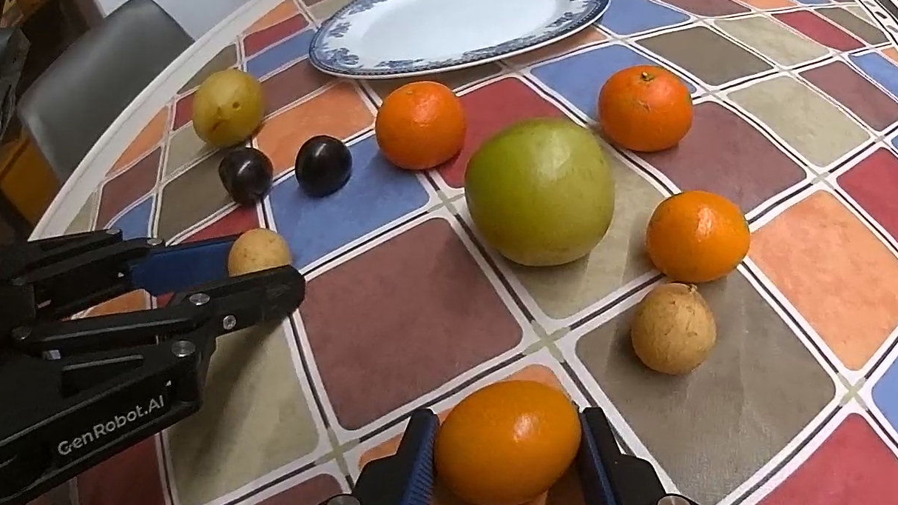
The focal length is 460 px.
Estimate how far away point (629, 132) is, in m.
0.172
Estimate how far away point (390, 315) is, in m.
0.156
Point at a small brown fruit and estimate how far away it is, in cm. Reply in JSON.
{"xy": [674, 331], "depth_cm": 11.7}
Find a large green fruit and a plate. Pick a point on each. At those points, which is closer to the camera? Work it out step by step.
Large green fruit: pixel (538, 181), depth ~ 12.6 cm
Plate: pixel (464, 13), depth ~ 28.4 cm
Compare the depths: 12.6 < 28.4
Answer: large green fruit
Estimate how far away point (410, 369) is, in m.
0.144
